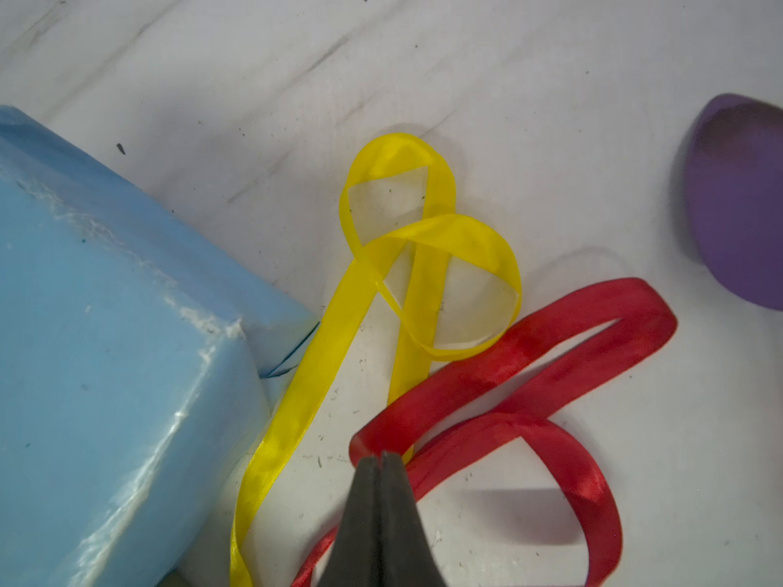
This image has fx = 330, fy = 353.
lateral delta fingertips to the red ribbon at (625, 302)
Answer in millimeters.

right by 118 millimeters

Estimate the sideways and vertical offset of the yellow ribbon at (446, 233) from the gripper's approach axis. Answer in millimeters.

right by 34 millimeters; up by 36 millimeters

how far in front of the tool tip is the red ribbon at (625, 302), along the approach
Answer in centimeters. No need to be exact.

~8 centimeters

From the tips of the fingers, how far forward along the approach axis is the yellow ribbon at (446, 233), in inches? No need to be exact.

~4 inches

